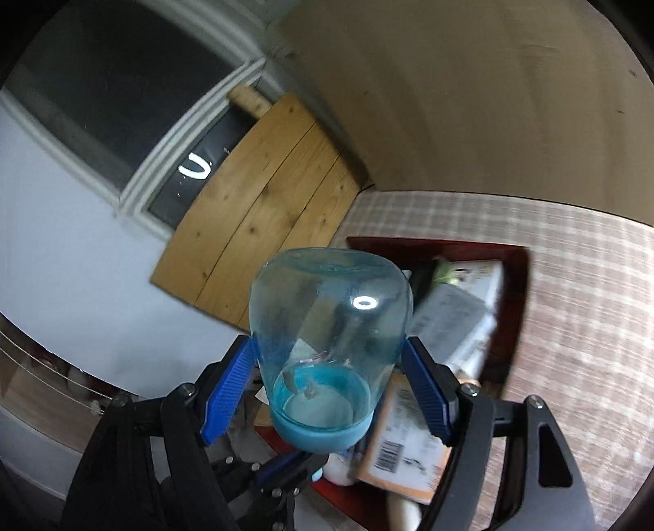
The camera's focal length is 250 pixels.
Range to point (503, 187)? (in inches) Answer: 11.7 inches
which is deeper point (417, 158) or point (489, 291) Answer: Point (417, 158)
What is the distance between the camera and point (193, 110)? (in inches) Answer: 13.8 inches
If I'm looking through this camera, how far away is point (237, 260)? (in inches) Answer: 16.5 inches
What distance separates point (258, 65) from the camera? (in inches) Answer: 14.8 inches
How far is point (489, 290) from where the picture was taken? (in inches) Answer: 7.6 inches
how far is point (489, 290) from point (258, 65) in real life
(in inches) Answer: 22.1 inches
